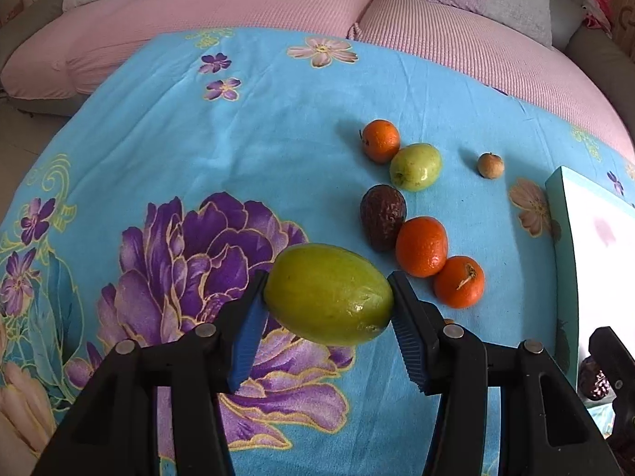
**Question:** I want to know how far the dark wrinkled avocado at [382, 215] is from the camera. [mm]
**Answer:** about 177 millimetres

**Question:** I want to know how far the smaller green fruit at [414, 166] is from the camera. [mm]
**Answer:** about 201 millimetres

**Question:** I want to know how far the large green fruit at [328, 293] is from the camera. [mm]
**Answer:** about 91 millimetres

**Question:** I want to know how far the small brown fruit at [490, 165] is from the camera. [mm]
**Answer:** about 224 millimetres

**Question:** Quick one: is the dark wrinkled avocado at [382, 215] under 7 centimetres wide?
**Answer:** yes

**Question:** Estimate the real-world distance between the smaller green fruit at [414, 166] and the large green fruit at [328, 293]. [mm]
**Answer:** about 139 millimetres

